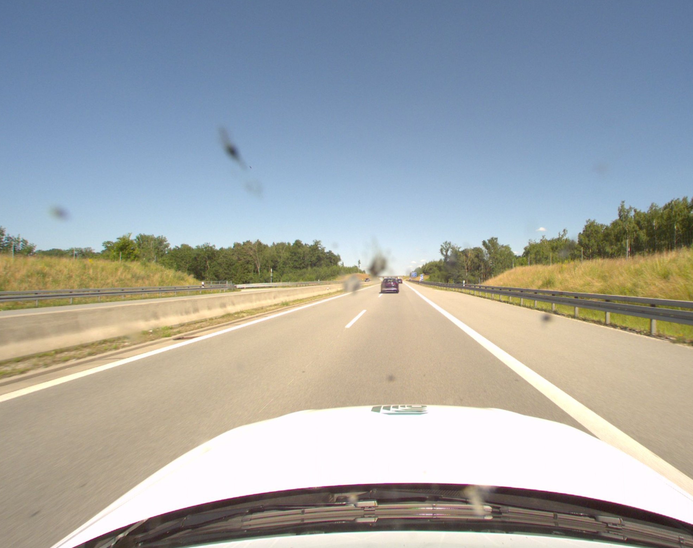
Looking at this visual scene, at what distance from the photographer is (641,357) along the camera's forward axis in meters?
5.55

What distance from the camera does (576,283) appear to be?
17940mm

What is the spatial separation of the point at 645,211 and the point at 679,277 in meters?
70.9

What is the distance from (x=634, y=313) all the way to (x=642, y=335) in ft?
3.14

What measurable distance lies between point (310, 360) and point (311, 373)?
94 centimetres

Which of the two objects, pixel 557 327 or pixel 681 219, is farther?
pixel 681 219

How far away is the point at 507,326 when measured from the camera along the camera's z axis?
9903 mm

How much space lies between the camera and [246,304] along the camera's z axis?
655 inches

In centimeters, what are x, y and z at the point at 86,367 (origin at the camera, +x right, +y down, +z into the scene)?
(-461, 166, 692)

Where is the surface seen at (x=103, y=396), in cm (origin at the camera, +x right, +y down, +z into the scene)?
(-316, 161, 505)

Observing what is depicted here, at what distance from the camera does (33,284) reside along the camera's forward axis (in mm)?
26554

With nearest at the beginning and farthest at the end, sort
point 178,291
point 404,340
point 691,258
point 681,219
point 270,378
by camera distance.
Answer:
point 270,378, point 404,340, point 691,258, point 178,291, point 681,219

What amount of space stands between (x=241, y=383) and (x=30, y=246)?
3793cm

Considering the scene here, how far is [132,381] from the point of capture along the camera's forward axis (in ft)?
18.7

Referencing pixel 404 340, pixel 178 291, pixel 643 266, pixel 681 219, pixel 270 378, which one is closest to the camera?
pixel 270 378

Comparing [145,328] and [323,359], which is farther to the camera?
[145,328]

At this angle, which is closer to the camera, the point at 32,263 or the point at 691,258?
the point at 691,258

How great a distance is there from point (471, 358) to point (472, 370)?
96cm

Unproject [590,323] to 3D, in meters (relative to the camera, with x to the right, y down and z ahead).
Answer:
(7.76, 1.57, 9.78)

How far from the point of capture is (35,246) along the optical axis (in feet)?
113

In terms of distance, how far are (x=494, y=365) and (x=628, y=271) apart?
14749 millimetres

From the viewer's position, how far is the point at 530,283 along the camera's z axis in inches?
973

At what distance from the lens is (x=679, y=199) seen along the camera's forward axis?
57439 mm
